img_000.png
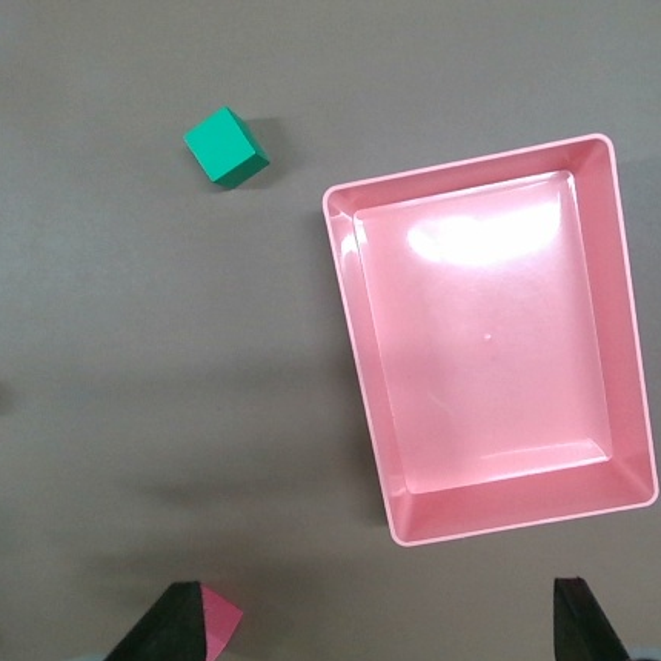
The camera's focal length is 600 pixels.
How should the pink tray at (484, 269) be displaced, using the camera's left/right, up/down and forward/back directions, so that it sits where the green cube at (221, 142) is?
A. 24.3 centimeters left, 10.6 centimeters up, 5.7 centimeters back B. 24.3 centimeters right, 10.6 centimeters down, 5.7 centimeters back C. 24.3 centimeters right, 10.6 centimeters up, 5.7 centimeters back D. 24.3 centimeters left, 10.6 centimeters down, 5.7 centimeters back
A
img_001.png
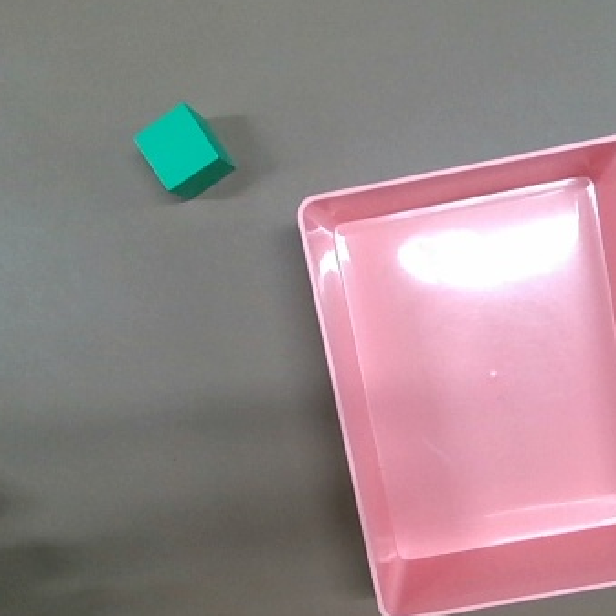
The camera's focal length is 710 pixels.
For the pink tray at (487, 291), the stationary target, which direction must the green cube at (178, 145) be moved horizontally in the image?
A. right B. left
A
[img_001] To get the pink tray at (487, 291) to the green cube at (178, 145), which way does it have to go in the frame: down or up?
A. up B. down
A
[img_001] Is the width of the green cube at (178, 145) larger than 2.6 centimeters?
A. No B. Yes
B
